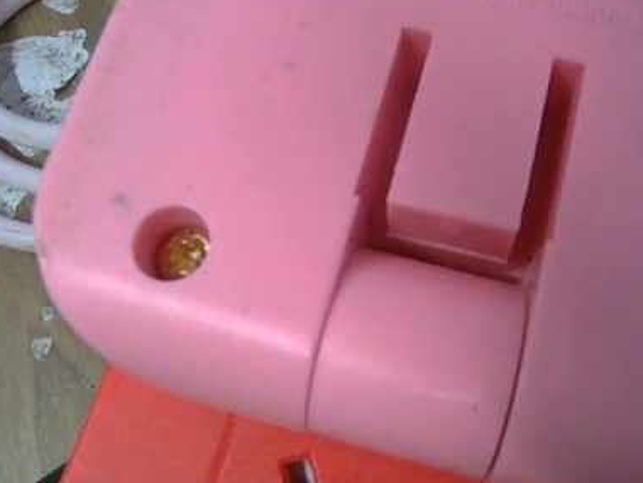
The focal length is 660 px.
(1) How far off is the point at (x=2, y=177) from whoever took this picture, in cm? Leave out the unit.
Solution: 17.6
(2) What depth would a depth sensor at the camera report for the point at (x=581, y=83), in cm? Leave out the unit.
Solution: 4.9
(3) Could you work out the distance between the point at (x=581, y=83) and the point at (x=2, y=177), in cm? Leave out the unit.
Solution: 16.2
